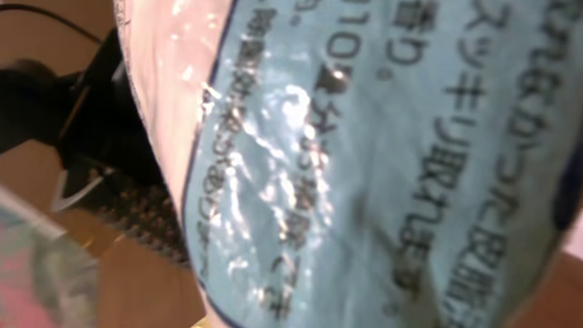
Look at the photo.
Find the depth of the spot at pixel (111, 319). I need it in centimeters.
75cm.
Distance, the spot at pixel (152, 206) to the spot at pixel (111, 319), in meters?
0.36m.
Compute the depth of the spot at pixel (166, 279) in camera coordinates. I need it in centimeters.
74cm.
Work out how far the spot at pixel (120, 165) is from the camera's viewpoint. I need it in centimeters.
36cm.
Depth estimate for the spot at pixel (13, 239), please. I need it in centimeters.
90cm.
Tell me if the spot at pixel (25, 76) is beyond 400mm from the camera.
No.
